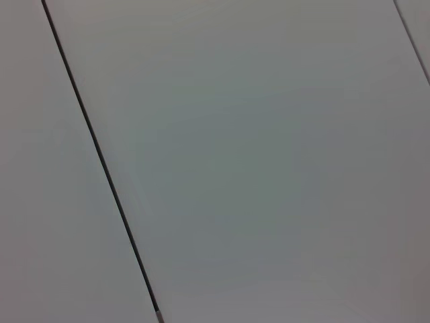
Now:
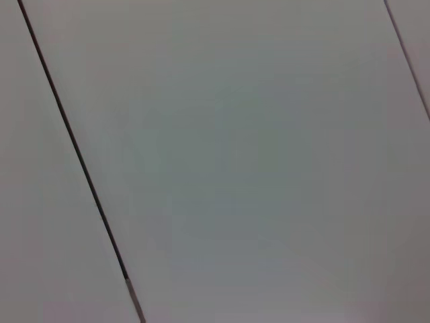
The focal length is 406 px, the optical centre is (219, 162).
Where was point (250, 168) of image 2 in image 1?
[277, 199]
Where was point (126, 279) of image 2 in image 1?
[156, 311]
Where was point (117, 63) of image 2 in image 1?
[148, 99]
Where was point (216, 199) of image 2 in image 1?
[243, 230]
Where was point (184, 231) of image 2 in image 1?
[212, 263]
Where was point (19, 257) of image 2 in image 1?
[53, 288]
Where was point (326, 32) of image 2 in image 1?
[350, 64]
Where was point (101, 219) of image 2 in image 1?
[131, 250]
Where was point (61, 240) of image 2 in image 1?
[93, 271]
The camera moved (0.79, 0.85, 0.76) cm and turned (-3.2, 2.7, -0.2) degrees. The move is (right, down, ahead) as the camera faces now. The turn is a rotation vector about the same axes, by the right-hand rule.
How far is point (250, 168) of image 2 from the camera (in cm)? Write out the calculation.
In image 1: (277, 199)
Lens distortion: small
Without the rotation = (277, 199) rotated by (3.2, -2.7, 0.2) degrees = (257, 176)
Shift in y = 176 - 168 = 8 px, too small to triangulate
Depth by eye ≈ 41.7 cm
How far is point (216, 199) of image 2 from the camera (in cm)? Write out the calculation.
In image 1: (243, 230)
Lens distortion: small
Without the rotation = (243, 230) rotated by (3.2, -2.7, 0.2) degrees = (224, 207)
Shift in x = 224 - 216 = 8 px, too small to triangulate
Depth by eye ≈ 40.2 cm
